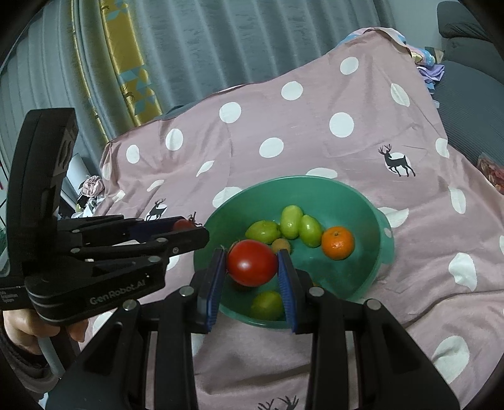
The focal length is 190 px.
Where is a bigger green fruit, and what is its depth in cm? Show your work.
Location: (310, 229)
Opposite edges: (307, 246), (313, 217)
Apparent span = √((313 - 307)² + (246 - 217)²) = 30 px
Physical span ≈ 4.0 cm
Distance = focal length · physical span / apparent span = 190 · 4.0 / 30 = 25.3 cm
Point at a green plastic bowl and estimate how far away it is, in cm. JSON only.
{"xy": [329, 201], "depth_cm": 25.1}
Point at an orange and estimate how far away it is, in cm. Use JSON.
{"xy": [338, 244], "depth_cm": 21.2}
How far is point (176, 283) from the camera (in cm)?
26.7
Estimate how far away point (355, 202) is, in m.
0.21
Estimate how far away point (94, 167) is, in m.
0.97
